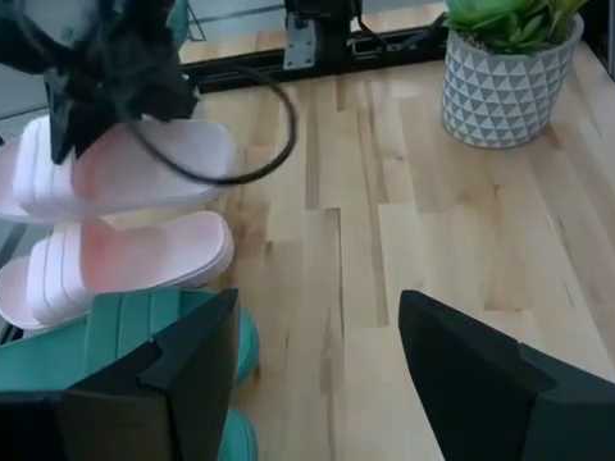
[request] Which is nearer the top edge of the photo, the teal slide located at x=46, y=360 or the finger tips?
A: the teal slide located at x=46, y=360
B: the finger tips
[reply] B
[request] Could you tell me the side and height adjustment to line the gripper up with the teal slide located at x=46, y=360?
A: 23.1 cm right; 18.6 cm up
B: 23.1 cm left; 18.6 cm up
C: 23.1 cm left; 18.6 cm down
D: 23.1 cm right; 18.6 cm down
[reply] C
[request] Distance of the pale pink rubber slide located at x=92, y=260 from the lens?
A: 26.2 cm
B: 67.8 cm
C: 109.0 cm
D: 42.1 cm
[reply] D
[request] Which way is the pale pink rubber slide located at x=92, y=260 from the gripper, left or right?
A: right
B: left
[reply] B
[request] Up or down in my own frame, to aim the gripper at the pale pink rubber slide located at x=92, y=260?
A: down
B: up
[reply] A
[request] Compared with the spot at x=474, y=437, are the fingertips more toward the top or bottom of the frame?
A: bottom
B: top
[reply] B
